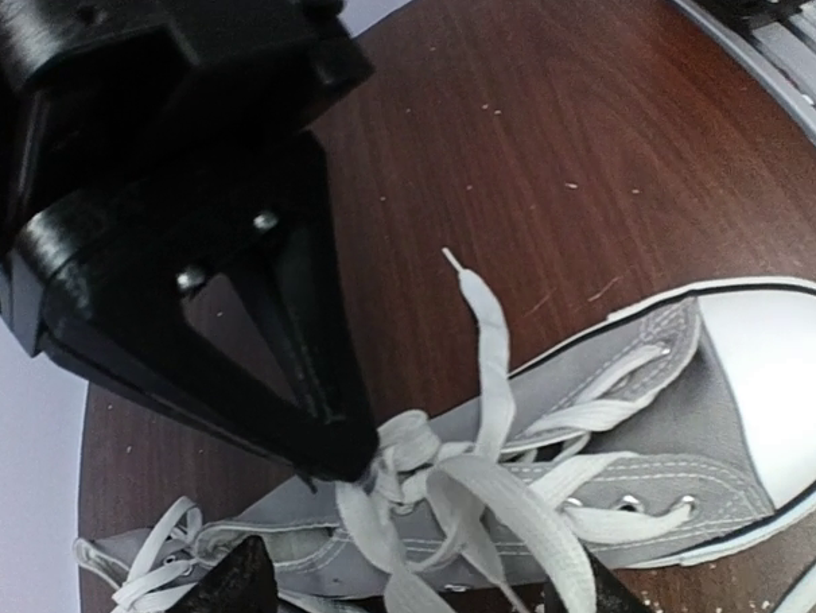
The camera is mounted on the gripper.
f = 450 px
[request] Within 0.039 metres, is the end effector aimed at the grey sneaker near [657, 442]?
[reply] no
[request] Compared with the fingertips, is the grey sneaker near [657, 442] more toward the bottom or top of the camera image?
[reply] top
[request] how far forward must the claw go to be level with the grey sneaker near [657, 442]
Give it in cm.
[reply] 2.3
